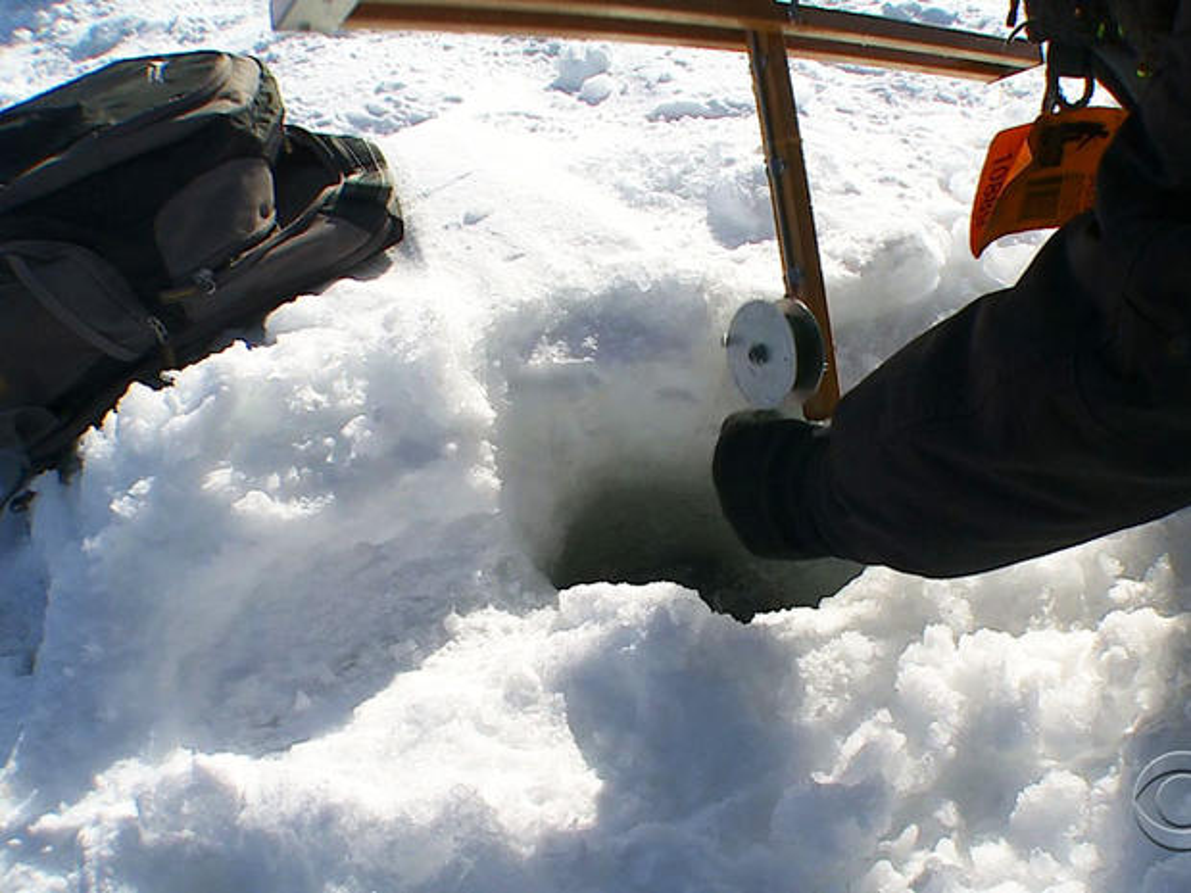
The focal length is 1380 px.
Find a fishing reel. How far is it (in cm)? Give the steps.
Pixel: (777, 352)
Opposite edges: (767, 302), (784, 402)
Apparent span = sqrt((784 - 767)^2 + (402 - 302)^2) = 101 px
True span: about 7.8 cm
Depth = focal length * true span / apparent span = 1380 * 7.8 / 101 = 106.6 cm
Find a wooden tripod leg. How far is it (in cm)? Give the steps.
Pixel: (790, 200)
Opposite edges: (763, 31), (828, 415)
Apparent span = sqrt((828 - 763)^2 + (415 - 31)^2) = 389 px
True span: about 31.3 cm
Depth = focal length * true span / apparent span = 1380 * 31.3 / 389 = 111.0 cm
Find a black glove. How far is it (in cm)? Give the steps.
Pixel: (767, 482)
Opposite edges: (753, 411), (782, 557)
Apparent span = sqrt((782 - 753)^2 + (557 - 411)^2) = 149 px
True span: about 10.9 cm
Depth = focal length * true span / apparent span = 1380 * 10.9 / 149 = 101.0 cm
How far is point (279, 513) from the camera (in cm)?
102.2
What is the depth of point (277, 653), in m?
1.000
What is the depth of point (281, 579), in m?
1.032
